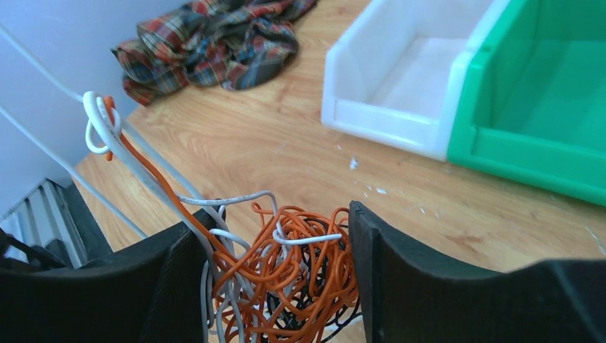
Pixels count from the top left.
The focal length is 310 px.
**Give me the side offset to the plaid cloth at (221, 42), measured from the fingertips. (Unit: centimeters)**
11.6 left

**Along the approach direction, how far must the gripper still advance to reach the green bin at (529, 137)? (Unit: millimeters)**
54

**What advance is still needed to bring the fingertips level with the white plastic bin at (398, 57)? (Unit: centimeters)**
23.5

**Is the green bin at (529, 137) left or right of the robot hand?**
right

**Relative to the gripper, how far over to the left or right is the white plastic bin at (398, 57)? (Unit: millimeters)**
114 right

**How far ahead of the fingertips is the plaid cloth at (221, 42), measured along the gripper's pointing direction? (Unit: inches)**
14.6

